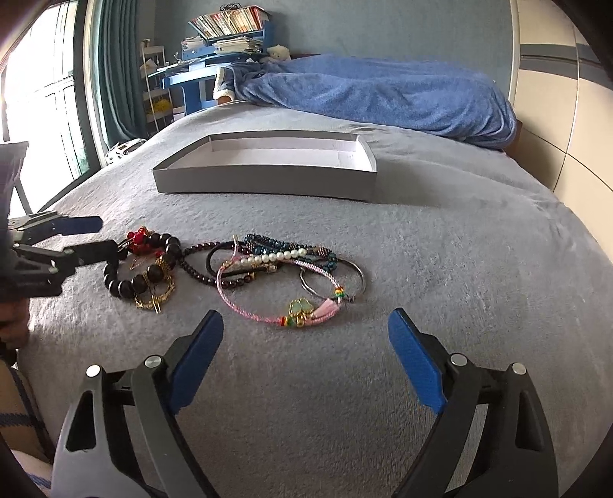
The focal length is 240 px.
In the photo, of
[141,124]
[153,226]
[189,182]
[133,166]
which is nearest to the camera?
[153,226]

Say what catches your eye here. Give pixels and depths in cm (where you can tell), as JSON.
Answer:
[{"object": "blue blanket", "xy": [383, 95], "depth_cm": 77.2}, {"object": "pink cord bracelet", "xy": [267, 312]}, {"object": "pearl strand", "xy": [274, 255]}]

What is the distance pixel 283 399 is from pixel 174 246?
149 mm

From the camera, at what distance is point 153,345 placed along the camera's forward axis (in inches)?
4.75

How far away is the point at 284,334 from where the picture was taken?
136 millimetres

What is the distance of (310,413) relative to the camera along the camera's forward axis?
9.9 cm

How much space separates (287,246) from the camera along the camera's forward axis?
0.195 metres

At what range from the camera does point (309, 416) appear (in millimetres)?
97

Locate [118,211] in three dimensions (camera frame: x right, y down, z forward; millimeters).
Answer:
(-266, -57, 257)

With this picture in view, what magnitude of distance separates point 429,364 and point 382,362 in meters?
0.060

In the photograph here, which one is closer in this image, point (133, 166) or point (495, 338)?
point (495, 338)

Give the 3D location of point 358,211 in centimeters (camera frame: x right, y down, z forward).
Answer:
(5.8, -4.3, 24.8)

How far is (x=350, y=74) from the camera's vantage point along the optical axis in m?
0.893

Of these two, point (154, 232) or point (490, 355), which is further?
point (154, 232)

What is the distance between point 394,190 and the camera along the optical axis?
293 millimetres

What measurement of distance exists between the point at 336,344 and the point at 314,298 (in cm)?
3.8

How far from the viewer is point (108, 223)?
0.771ft

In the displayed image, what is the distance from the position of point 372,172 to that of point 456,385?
22.7cm
